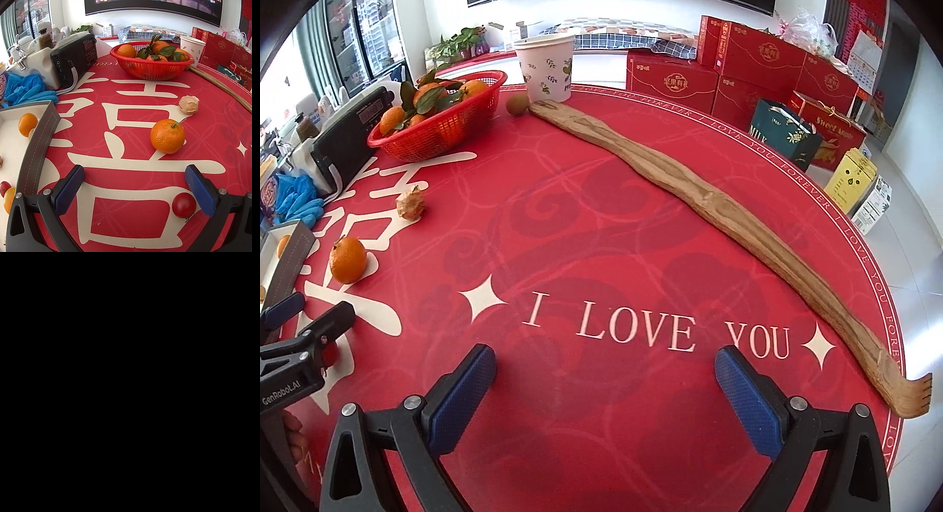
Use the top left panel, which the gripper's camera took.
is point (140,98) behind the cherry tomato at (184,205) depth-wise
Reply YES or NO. YES
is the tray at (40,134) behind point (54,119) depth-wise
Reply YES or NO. NO
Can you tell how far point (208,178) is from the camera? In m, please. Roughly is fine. 0.10 meters
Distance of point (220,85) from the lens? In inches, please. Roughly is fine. 8 inches
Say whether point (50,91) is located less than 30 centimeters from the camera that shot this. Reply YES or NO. YES
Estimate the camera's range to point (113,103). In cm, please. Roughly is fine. 17 centimeters
